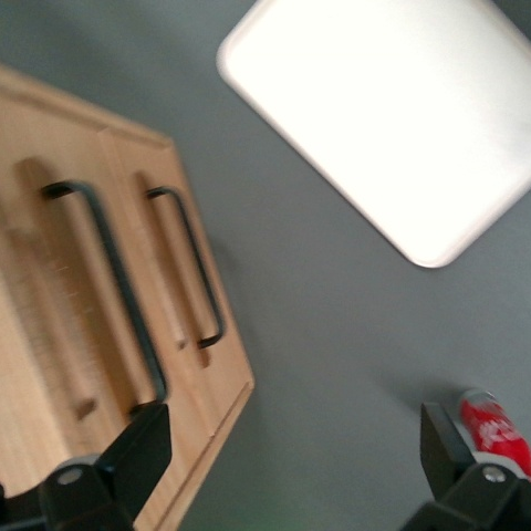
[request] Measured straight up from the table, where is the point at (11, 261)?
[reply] roughly 333 mm
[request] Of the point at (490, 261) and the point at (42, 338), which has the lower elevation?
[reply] the point at (490, 261)
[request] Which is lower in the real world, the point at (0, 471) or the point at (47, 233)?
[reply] the point at (47, 233)
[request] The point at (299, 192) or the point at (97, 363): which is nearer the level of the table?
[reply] the point at (299, 192)
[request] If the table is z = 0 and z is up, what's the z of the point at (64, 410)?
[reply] roughly 337 mm
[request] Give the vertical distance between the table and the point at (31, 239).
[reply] roughly 314 mm
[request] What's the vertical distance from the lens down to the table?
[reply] roughly 550 mm
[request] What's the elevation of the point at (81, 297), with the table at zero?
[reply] roughly 288 mm
